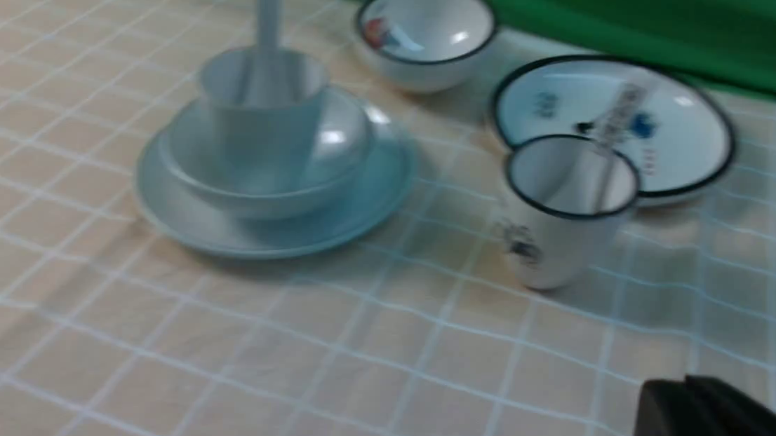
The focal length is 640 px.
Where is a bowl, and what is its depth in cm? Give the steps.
Pixel: (425, 38)
Endpoints: (355, 45), (490, 45)
Size in pixels = 490 - 355 = 135 px
Actual size ≈ 10.1 cm
Distance = focal length × actual size / size in pixels = 640 × 10.1 / 135 = 47.9 cm
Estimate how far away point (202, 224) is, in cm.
38.5
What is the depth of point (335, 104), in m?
0.421
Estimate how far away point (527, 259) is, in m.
0.370
